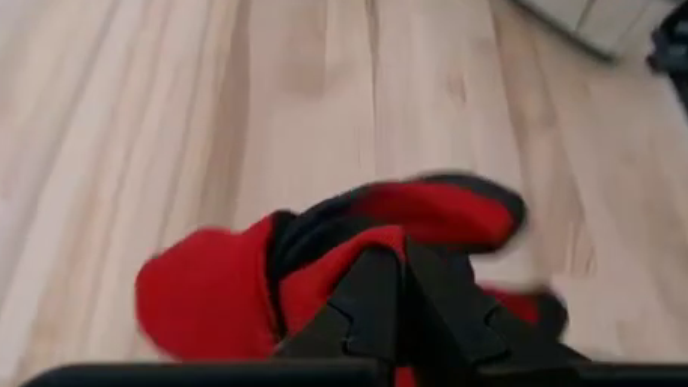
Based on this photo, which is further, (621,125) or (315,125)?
(621,125)

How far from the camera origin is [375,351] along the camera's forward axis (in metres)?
0.062

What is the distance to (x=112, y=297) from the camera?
1.096 feet

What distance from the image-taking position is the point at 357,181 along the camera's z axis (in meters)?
0.407

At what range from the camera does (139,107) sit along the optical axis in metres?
0.418

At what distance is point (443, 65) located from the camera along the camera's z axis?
1.608 feet

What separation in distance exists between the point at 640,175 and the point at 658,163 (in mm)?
29

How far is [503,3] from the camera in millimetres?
555

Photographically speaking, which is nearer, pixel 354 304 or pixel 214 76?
pixel 354 304

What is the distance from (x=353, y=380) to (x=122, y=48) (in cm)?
48.6

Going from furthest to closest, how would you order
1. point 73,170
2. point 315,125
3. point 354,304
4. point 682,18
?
point 682,18 → point 315,125 → point 73,170 → point 354,304

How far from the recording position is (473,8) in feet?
1.782

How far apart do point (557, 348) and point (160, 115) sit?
41.0cm

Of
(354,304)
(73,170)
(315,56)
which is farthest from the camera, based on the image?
(315,56)

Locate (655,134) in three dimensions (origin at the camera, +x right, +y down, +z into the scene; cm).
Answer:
(31.4, -5.9, 47.9)

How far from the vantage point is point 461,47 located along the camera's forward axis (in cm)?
50.7

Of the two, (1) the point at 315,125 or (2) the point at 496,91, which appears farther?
(2) the point at 496,91

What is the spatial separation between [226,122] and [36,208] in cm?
15.6

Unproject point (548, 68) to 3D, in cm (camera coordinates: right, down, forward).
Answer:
(21.7, -13.2, 50.7)

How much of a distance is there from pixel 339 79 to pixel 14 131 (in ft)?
0.904

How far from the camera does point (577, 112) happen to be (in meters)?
0.480

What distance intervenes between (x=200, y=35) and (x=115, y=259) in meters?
0.235

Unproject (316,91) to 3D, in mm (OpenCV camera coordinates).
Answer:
(-25, -95, 452)
